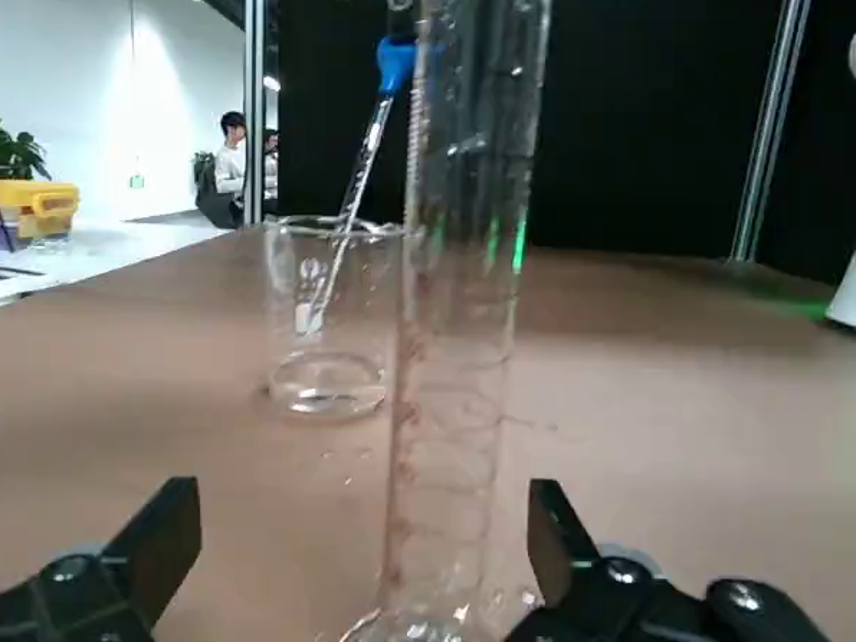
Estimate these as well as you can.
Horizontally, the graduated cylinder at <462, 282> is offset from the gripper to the right.
